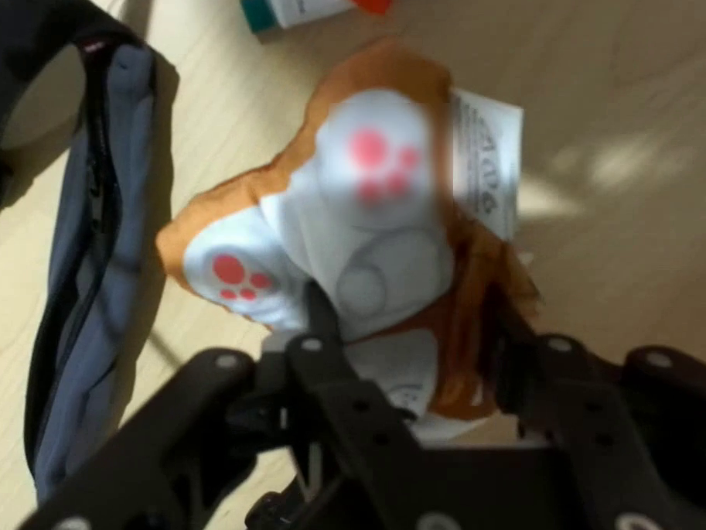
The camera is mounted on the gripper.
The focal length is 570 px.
how far away is point (533,217) from point (120,333)
I need it in centimetres. No need to be exact. Reply in plain English.
About 16 cm.
dist point (407,477) to point (602,194) (centimetres)? No need to be exact. Reply in plain English.
About 17 cm, straight-line.
If you measured straight from point (352,263) to point (622,290) with a ruler, what would you get (centimetres)? No need to be exact. Reply in plain English.
Close to 14 cm.
